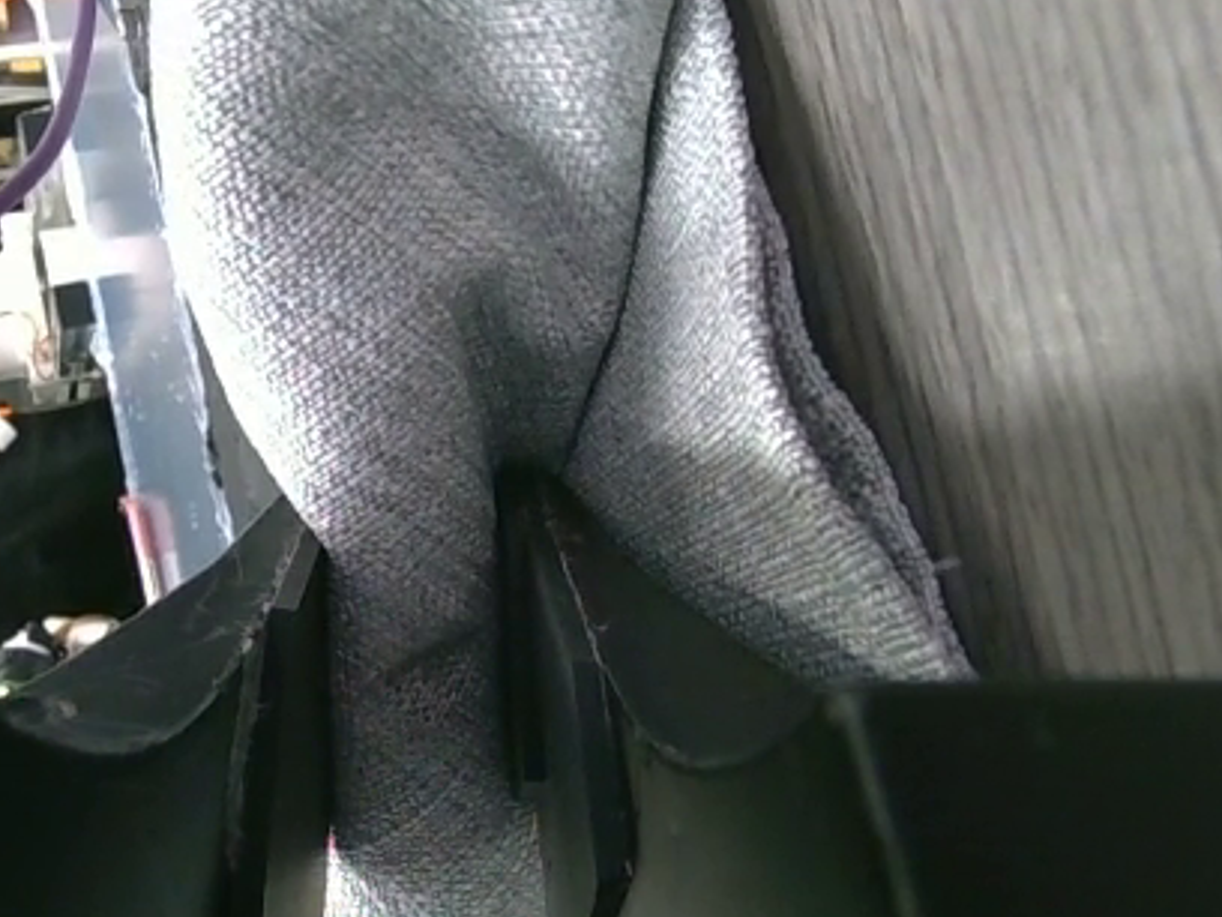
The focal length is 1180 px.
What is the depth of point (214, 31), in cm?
9.1
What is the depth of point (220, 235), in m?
0.098
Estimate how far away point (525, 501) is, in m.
0.118
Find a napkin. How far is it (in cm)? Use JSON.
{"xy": [396, 88], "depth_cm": 9.6}
